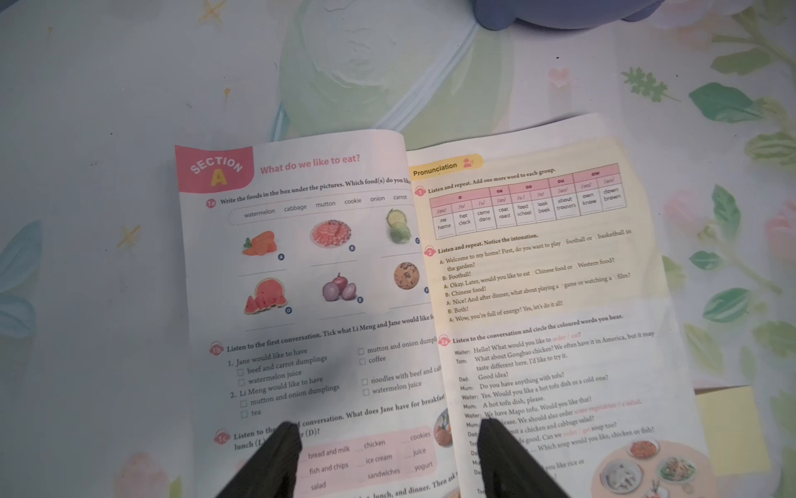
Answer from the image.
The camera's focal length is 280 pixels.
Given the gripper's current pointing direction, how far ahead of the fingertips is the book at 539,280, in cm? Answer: Around 10.5 centimeters.
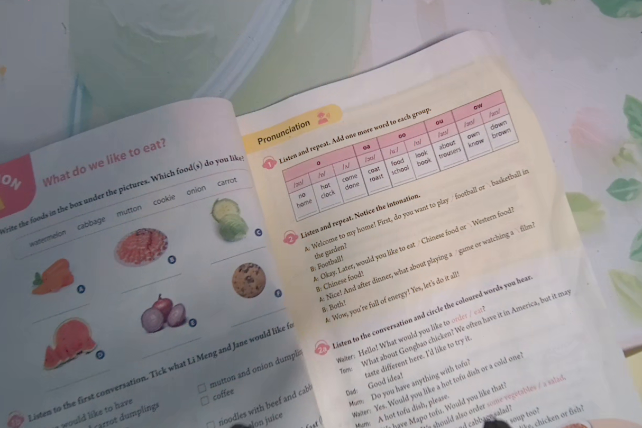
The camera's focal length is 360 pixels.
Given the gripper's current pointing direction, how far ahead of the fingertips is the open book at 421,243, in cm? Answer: Around 10.9 centimeters.
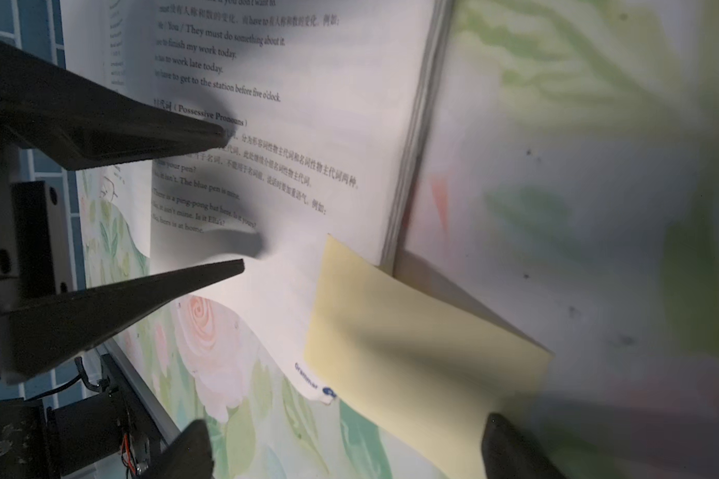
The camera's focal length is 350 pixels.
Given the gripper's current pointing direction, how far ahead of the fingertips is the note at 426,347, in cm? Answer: Around 2.0 centimeters.
